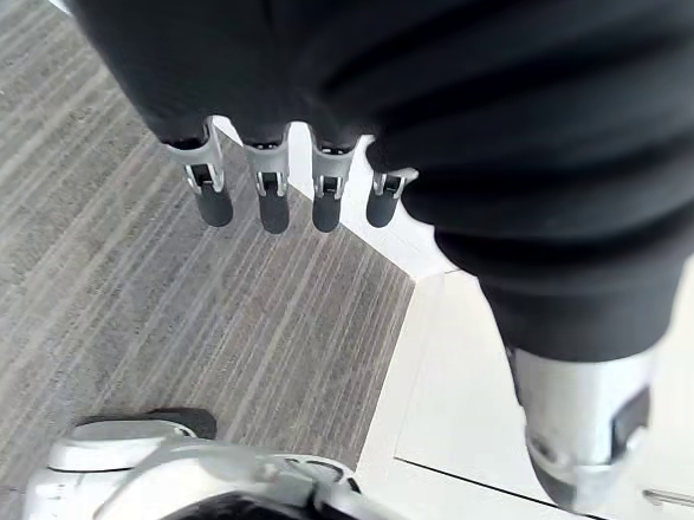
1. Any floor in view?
yes
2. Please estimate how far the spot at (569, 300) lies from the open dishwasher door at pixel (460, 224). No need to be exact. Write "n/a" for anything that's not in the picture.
n/a
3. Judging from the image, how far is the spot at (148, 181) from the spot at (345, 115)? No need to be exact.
Roughly 25 inches in a straight line.
